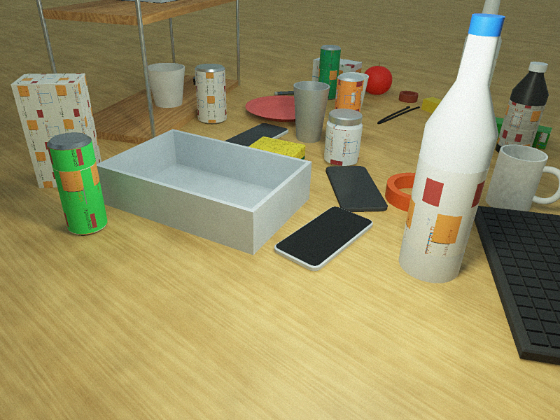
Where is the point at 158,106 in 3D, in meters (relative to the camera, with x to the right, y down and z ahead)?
(-0.289, -0.248, 1.072)

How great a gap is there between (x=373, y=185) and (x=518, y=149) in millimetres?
234

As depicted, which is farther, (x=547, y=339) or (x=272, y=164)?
(x=272, y=164)

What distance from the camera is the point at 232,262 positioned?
0.58 m

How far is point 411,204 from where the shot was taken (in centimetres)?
54.3

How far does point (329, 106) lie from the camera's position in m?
1.17

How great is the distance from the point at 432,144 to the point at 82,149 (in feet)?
1.38

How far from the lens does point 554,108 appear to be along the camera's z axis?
120.4cm

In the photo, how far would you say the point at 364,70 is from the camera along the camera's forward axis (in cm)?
151.9

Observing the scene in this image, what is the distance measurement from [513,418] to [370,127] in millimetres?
741

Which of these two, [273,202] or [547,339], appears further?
[273,202]

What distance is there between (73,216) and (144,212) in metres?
0.10

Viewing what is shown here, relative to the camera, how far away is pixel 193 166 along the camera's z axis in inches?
31.99

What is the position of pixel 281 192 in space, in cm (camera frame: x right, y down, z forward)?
(0.2, -2.4, 62.6)

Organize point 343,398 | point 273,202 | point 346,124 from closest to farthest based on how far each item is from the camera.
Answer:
1. point 343,398
2. point 273,202
3. point 346,124

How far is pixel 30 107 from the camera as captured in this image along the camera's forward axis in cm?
67.2

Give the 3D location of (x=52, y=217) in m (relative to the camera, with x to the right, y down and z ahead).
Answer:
(-0.335, 0.011, 0.662)

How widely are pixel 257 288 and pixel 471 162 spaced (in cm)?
27.8

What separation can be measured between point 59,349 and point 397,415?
1.085 ft

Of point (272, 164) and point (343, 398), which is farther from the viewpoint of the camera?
point (272, 164)

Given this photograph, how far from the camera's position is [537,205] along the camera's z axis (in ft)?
2.41

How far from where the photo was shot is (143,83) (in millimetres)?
1301

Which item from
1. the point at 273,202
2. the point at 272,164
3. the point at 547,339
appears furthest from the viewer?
the point at 272,164
